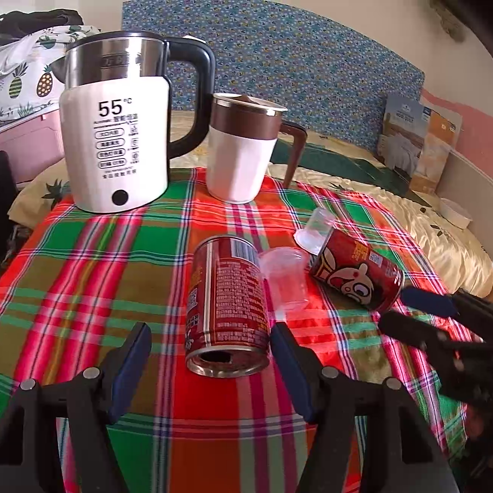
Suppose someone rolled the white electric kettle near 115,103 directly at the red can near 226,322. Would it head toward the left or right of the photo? Right.
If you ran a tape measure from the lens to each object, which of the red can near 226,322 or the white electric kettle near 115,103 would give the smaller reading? The red can.
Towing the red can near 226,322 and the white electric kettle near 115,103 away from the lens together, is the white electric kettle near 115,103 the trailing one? No.
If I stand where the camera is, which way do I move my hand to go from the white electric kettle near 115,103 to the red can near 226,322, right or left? Right.
